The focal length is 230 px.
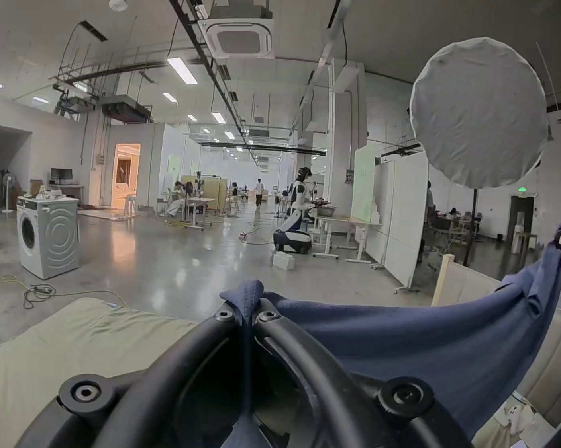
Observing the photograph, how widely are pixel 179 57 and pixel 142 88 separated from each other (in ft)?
12.841

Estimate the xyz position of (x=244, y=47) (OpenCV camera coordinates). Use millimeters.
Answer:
(-447, -2600, 2648)

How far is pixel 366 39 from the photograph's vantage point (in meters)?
4.150

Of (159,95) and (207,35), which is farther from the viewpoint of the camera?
(159,95)

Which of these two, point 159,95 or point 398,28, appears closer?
point 398,28

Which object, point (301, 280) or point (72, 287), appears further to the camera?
point (301, 280)

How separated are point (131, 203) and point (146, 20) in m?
5.038

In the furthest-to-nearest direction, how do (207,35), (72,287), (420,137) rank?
(207,35)
(72,287)
(420,137)

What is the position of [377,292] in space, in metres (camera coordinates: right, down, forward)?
(1.237, 0.871, 2.655)

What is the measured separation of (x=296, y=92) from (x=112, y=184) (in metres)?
6.966

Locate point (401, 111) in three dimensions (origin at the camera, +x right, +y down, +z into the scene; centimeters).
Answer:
(400.8, -345.7, 610.7)

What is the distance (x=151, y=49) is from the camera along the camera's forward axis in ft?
14.003

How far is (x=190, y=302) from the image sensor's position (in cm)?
198.7

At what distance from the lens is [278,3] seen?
3289 millimetres

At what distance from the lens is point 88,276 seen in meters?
1.871

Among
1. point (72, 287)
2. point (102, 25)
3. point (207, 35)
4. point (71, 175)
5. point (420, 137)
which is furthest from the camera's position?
point (71, 175)

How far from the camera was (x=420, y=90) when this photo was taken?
0.864 meters

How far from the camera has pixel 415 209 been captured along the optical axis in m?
2.654

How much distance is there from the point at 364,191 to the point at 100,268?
4380mm

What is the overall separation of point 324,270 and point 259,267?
95.9 cm

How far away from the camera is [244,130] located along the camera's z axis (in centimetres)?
747.2

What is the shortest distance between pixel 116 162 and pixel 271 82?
5.865 m

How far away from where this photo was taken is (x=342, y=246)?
4.844 m
